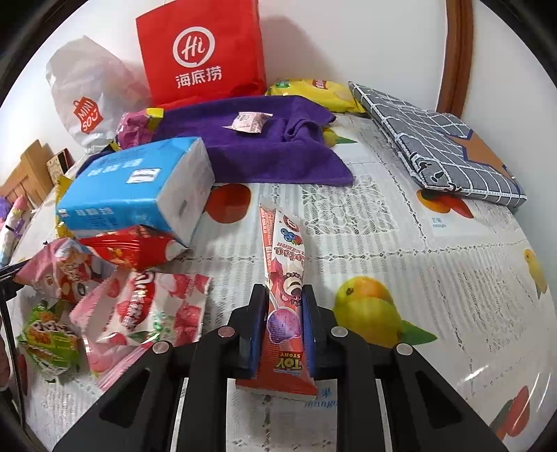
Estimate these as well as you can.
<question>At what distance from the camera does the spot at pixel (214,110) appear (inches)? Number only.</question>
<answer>12.6</answer>
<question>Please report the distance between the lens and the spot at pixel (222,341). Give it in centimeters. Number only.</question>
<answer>7.2</answer>
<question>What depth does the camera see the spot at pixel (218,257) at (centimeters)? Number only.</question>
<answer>14.9</answer>
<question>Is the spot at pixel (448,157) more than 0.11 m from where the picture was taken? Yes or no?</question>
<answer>yes</answer>
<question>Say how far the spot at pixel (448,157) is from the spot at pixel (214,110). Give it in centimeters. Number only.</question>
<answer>37.5</answer>
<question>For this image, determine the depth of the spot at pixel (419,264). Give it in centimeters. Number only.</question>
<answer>13.7</answer>
